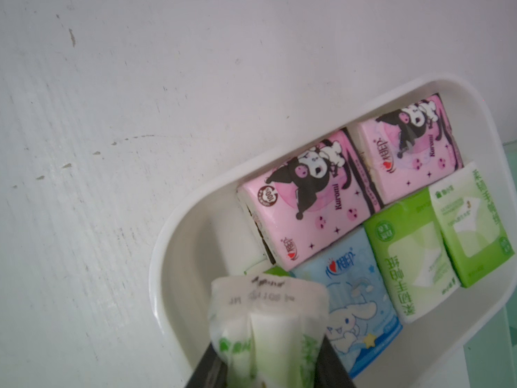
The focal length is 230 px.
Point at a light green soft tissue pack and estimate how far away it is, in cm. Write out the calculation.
Pixel: (280, 352)
Opposite edges: (212, 344), (320, 344)
Size in pixels = 320 − 212 = 108 px
Real size ≈ 3.2 cm
Distance = focal length × real size ÷ size in pixels = 230 × 3.2 ÷ 108 = 6.8 cm
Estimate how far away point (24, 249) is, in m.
0.144
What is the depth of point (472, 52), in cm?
25.4
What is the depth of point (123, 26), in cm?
16.0
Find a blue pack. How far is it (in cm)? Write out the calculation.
Pixel: (364, 323)
Opposite edges: (326, 248), (382, 350)
Size in pixels = √((382 − 326)² + (350 − 248)²) = 116 px
Real size ≈ 7.2 cm
Distance = focal length × real size ÷ size in pixels = 230 × 7.2 ÷ 116 = 14.3 cm
